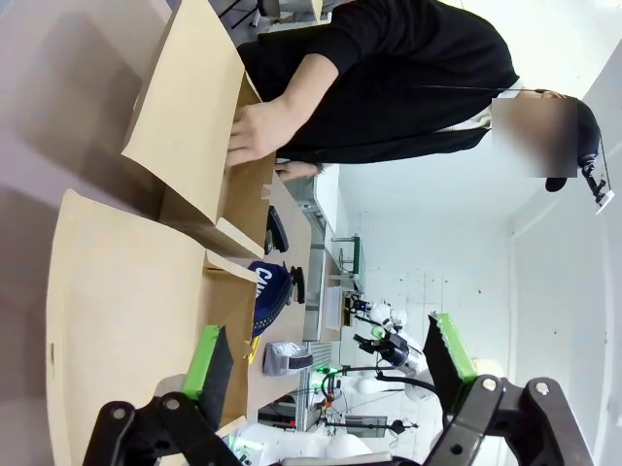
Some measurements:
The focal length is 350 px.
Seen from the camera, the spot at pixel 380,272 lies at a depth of 3.62 m.
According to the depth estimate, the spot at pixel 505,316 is 3.14 m from the camera.
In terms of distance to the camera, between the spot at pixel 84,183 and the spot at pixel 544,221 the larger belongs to the spot at pixel 544,221.
